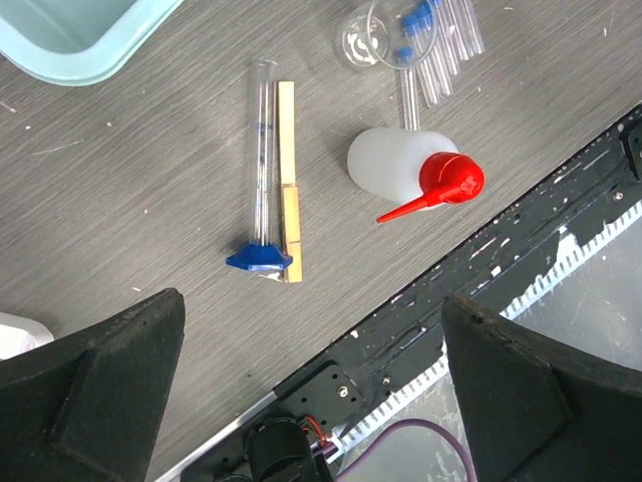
Which edge of the thin tube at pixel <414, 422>, left or right as the camera sees it, should a person grab to hold it at the end nearest the gripper?
Answer:
Left.
If the photo is trimmed a little at a time from the bottom, which of the thin tube or the squeeze bottle at pixel <408, 166> gets cut off first?
Answer:
The thin tube.
